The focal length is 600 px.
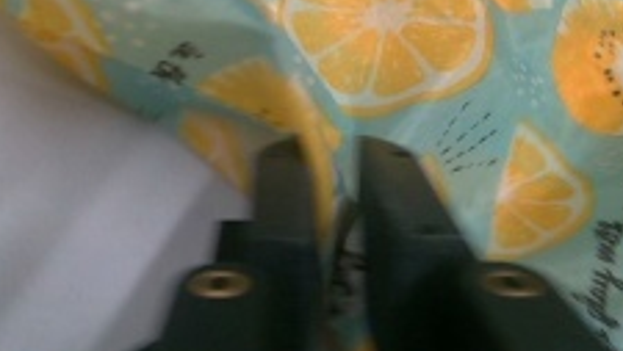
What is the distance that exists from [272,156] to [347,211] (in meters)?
0.015

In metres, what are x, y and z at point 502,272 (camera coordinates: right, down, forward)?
(0.023, 0.011, 0.073)

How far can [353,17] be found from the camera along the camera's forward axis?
12.7 cm

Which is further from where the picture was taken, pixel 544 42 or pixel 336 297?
pixel 544 42

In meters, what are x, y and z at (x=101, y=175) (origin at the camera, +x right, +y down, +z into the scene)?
(-0.041, 0.000, 0.116)

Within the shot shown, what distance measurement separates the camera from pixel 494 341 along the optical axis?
0.206 ft

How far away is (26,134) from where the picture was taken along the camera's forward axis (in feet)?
0.381

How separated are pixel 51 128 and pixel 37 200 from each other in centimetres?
1.6

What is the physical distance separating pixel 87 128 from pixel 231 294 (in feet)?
0.218

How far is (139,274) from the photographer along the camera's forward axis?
0.110 metres

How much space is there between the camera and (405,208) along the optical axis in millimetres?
83

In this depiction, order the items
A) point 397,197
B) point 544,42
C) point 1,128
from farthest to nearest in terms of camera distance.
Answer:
point 544,42, point 1,128, point 397,197

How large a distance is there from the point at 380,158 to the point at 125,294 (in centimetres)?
5.2

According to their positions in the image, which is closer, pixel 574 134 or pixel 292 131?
pixel 292 131

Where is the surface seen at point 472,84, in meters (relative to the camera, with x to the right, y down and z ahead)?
(0.033, -0.019, 0.124)

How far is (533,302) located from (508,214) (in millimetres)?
41

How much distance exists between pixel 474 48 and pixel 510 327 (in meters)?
0.081

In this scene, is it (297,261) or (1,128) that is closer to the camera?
(297,261)

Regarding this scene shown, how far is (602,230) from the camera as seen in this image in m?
0.106

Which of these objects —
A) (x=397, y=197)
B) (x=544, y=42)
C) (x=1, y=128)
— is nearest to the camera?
(x=397, y=197)

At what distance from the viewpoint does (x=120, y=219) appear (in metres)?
0.113

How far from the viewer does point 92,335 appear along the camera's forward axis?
10.4 cm

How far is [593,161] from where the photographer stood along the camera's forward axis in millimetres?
119
